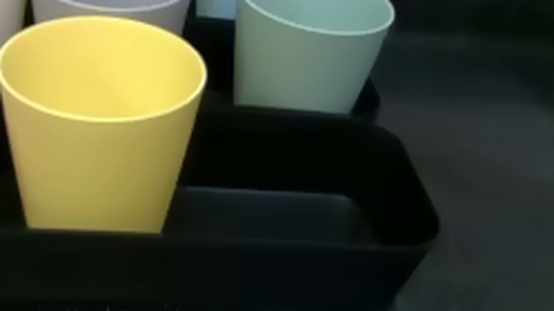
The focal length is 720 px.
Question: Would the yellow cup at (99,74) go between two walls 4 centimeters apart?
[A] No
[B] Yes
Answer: A

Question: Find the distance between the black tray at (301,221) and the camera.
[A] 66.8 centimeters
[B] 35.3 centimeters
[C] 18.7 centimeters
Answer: B

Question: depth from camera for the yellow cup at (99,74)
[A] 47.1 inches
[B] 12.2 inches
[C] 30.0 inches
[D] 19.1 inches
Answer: B

